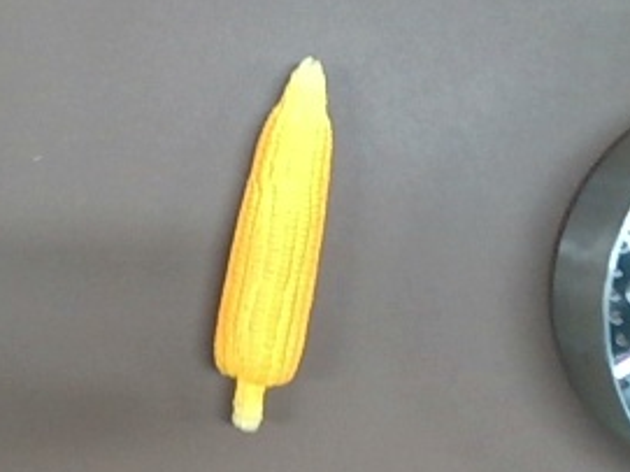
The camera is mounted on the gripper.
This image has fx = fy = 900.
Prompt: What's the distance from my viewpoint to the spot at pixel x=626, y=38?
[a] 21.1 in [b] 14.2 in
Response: a

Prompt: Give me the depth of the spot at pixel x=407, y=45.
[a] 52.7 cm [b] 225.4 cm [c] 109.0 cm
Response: a

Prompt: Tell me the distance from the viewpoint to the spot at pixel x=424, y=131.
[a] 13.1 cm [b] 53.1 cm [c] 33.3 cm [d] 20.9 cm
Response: b

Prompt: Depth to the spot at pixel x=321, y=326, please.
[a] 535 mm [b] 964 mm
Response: a

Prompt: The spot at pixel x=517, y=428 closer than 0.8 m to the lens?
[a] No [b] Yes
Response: b

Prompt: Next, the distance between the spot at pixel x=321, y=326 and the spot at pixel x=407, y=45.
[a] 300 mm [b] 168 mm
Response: b

